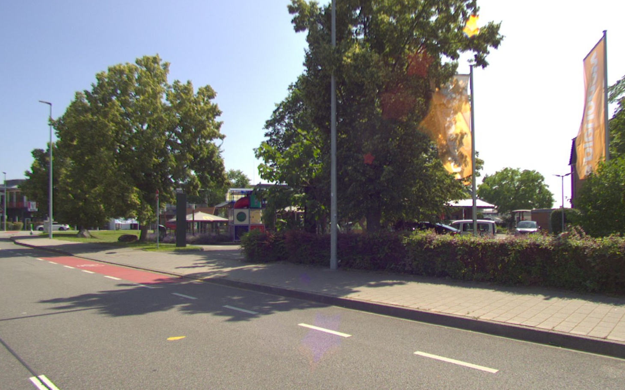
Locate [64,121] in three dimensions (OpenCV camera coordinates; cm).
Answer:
(-1317, -377, 2351)

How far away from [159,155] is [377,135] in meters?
16.5

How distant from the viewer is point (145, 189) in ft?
82.6

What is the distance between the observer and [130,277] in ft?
39.7

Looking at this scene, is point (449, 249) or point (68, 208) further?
point (68, 208)

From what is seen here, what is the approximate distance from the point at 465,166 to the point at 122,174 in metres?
16.8

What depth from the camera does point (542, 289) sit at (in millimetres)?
8006

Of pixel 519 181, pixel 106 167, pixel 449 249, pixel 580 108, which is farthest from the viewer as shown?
pixel 519 181

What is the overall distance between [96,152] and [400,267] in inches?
734

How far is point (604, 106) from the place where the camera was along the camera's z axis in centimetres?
1060

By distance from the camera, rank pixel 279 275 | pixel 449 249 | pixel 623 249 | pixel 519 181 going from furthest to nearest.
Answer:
pixel 519 181 → pixel 279 275 → pixel 449 249 → pixel 623 249

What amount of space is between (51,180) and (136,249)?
74.0 ft

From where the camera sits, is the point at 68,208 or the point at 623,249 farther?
the point at 68,208

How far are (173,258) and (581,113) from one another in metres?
15.3

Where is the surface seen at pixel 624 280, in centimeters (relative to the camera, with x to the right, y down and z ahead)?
(545, 145, 715)

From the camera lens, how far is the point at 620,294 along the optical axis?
7135mm

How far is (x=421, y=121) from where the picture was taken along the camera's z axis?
456 inches

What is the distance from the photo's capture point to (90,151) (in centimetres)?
2302

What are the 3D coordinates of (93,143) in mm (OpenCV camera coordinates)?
(-11314, -2583, 22836)

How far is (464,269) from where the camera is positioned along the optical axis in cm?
921

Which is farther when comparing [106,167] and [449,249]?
[106,167]

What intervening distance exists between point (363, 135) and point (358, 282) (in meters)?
4.63

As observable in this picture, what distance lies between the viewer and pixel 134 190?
2201 centimetres
